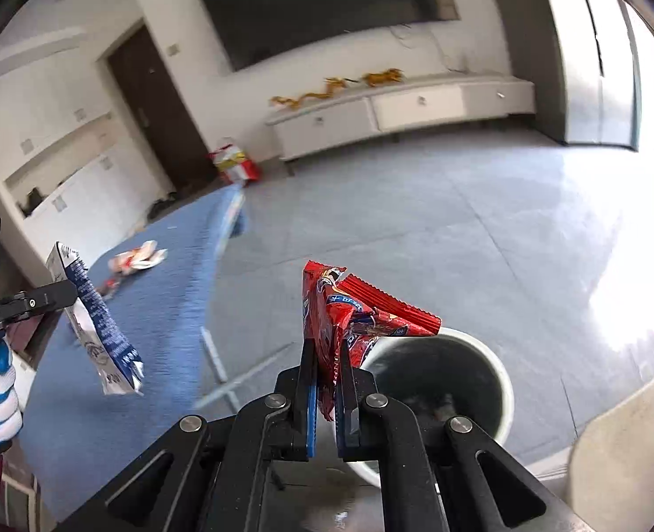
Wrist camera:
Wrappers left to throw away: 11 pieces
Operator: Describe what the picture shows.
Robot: A black gripper holds a crumpled red wrapper near a white bin in a room with a grey tiled floor, a blue-covered surface and a low white cabinet below a wall-mounted TV.
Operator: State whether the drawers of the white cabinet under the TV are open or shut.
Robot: The drawers are shut.
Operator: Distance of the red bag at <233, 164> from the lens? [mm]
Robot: 1712
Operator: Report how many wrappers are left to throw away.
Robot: 11 pieces
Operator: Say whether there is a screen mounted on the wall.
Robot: Yes, there is.
